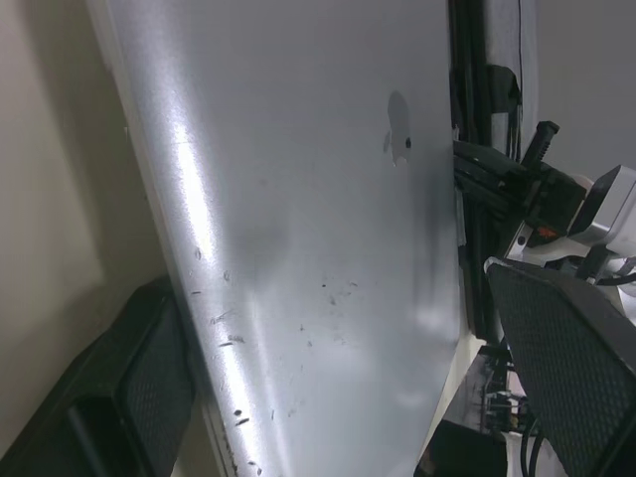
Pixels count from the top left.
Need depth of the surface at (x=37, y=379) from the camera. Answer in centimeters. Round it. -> 7 cm.
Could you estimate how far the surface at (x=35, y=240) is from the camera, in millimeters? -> 67 mm.
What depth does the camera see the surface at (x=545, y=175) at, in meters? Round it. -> 0.25 m.
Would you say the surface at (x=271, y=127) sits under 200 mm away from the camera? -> Yes.
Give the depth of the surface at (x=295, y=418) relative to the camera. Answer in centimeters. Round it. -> 10 cm.
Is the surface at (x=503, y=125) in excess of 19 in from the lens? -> No.
